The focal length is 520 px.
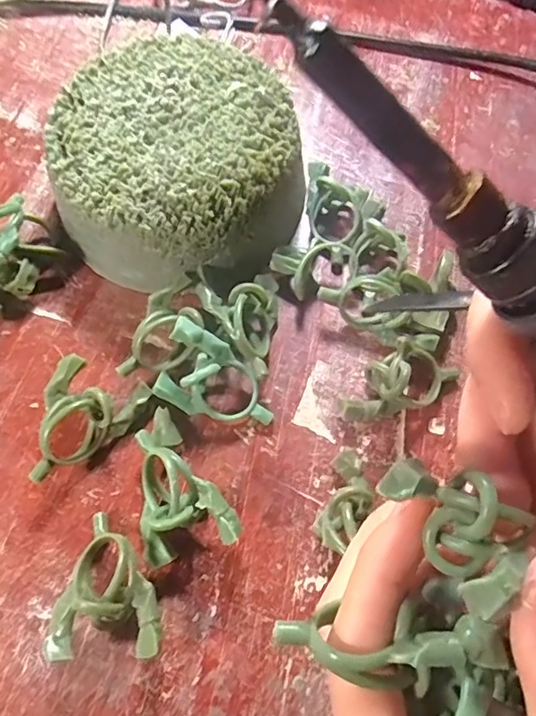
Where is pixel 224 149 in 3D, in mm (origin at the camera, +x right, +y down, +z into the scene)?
(-17, -80, 200)

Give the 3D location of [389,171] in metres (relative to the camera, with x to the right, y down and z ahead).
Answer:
(0.059, -0.091, 0.255)

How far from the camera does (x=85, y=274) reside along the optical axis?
0.231m

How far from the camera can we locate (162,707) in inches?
6.75

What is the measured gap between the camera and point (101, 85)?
21.3 cm

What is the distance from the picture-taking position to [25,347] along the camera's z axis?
0.217 metres

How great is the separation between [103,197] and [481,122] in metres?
0.197

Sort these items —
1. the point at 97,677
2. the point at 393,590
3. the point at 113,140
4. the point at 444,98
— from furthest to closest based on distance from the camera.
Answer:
the point at 444,98 → the point at 113,140 → the point at 97,677 → the point at 393,590

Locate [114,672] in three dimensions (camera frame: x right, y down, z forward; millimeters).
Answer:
(-51, 105, 174)

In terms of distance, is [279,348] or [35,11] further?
[35,11]

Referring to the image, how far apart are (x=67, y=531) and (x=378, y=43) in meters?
0.286

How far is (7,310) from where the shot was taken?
223mm

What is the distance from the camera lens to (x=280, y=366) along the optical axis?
0.711 ft

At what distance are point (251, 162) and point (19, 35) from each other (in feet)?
0.612

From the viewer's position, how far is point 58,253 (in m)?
0.219

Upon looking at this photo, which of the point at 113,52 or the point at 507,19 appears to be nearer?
the point at 113,52

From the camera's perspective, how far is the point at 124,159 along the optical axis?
0.200 metres

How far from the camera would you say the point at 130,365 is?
19.9cm

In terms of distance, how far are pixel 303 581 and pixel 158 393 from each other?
8.7cm

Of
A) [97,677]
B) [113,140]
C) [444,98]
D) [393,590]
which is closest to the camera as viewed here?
[393,590]

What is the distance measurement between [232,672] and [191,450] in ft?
0.252

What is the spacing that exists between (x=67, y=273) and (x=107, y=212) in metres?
0.050

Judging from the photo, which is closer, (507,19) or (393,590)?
(393,590)
